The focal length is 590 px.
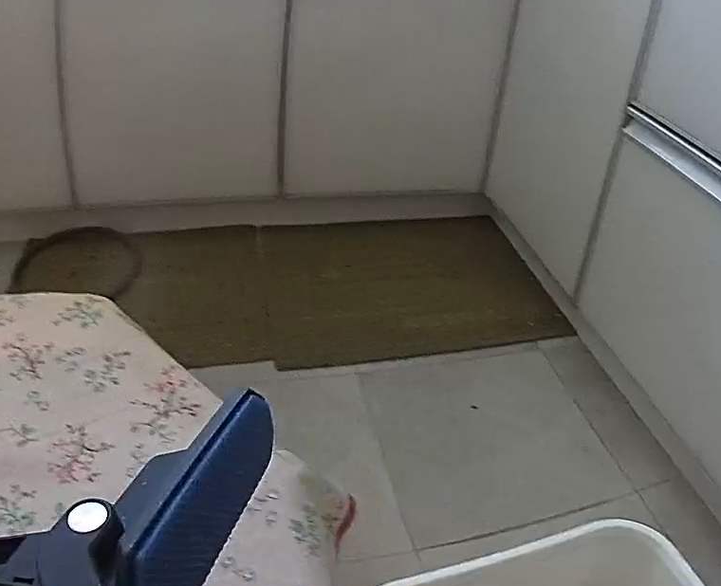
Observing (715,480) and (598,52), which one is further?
(598,52)

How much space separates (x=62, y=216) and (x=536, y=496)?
944 mm

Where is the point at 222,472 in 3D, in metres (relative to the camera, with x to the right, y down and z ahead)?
(-0.025, 0.031, 0.097)

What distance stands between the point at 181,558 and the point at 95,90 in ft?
3.187

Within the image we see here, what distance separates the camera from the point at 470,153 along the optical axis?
1078 millimetres

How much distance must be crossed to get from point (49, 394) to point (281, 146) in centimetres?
68.2

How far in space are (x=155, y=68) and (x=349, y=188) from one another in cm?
42.1

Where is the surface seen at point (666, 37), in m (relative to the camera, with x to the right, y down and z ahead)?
(0.340, -0.294, 0.558)

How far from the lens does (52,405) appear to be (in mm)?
412

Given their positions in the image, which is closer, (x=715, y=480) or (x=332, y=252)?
(x=715, y=480)

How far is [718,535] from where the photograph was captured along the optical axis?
0.588 metres

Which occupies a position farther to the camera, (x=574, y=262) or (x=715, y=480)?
(x=574, y=262)

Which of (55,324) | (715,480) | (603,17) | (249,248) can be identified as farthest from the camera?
(249,248)

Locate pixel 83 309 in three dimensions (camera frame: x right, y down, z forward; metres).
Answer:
(-0.262, 0.021, 0.504)

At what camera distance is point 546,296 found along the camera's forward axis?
3.261 feet

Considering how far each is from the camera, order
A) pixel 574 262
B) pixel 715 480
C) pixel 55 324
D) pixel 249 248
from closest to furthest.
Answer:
1. pixel 55 324
2. pixel 715 480
3. pixel 574 262
4. pixel 249 248

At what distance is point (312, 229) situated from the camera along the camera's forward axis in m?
1.133

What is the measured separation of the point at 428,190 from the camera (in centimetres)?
111.4

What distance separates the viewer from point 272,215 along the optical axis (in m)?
1.106

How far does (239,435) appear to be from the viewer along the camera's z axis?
4.09 inches

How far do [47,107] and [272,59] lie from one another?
40.9 cm

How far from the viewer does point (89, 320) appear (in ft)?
1.623

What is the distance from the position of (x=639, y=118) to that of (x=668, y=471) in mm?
470
